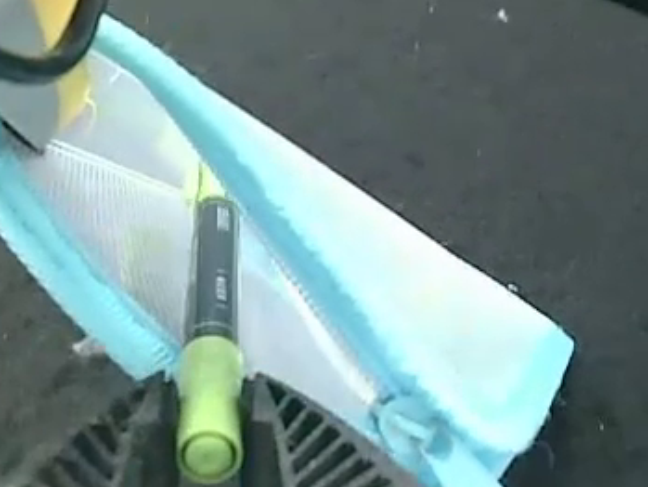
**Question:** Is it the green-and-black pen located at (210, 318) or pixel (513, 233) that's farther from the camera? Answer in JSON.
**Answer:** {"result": "pixel (513, 233)"}

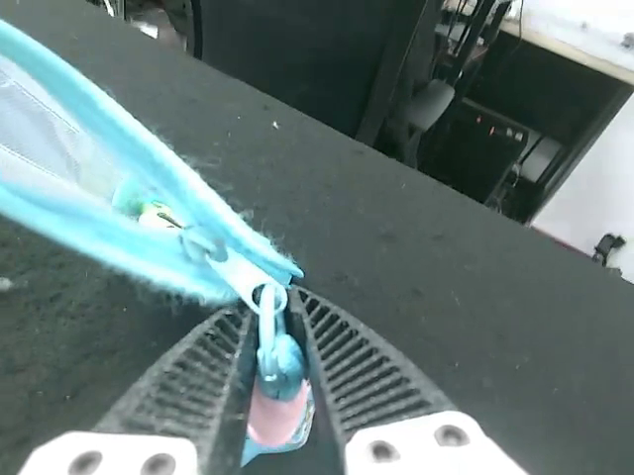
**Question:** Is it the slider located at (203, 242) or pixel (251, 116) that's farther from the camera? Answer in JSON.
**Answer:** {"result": "pixel (251, 116)"}

